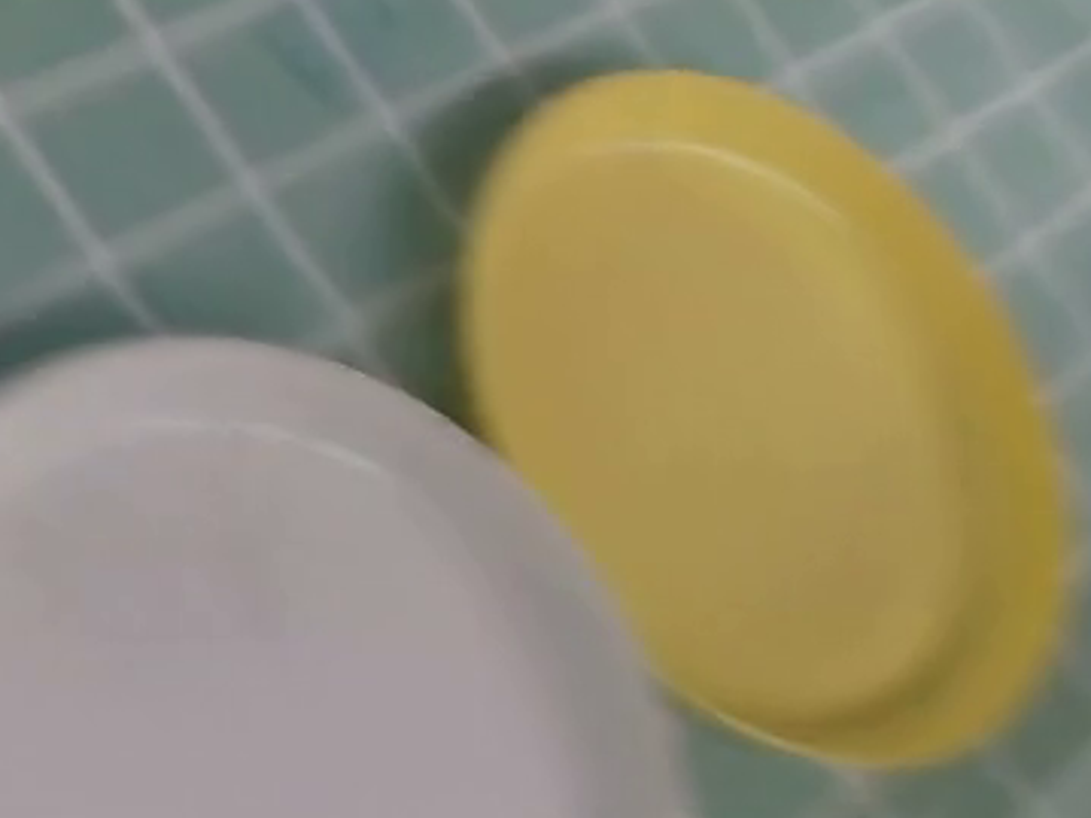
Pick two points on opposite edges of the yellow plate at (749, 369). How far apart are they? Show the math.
Physical span ≈ 18.0 cm
Opposite edges: (554, 105), (998, 722)
Span in the image = √((998 − 554)² + (722 − 105)²) = 760 px
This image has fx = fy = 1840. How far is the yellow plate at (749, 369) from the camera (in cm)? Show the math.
Distance = focal length × physical span / span in the image = 1840 × 18.0 / 760 = 43.6 cm
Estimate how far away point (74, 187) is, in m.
0.40
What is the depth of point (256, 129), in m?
0.42
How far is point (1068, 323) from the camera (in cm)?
51.0
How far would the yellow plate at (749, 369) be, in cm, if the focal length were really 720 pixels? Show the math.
Distance = focal length × physical span / span in the image = 720 × 18.0 / 760 = 17.1 cm
